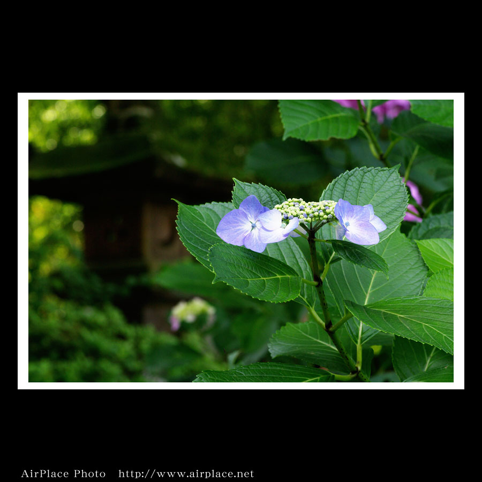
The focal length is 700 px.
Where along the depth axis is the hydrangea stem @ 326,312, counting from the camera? Approximately 51.0 centimeters.
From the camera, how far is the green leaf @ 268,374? Approximately 52.9 centimeters.
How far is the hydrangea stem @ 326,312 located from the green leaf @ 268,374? Approximately 6.6 centimeters.
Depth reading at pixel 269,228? Approximately 47.9 centimeters.
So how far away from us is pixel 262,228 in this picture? Approximately 48.3 centimeters.
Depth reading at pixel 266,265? Approximately 49.5 centimeters.
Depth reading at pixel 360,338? Approximately 54.9 centimeters.
